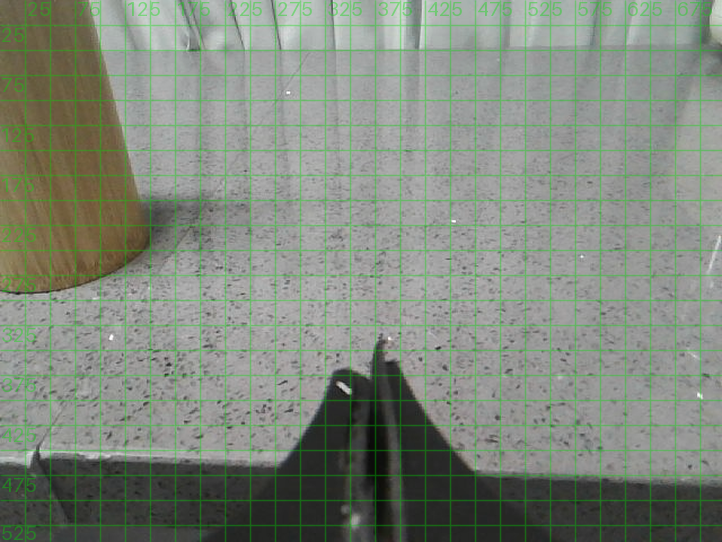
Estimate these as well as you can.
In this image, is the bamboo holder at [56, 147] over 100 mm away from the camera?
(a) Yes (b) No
a
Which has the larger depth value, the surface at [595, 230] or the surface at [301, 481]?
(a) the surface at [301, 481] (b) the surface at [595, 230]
b
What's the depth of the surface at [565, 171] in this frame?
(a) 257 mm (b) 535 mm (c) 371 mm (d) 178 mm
c
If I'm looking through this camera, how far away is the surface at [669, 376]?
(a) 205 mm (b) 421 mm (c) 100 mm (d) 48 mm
a
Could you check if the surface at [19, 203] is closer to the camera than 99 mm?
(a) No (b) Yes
a
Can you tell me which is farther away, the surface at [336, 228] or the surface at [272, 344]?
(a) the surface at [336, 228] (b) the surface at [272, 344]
a
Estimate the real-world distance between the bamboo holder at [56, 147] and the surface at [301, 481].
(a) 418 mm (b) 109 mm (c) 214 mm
c
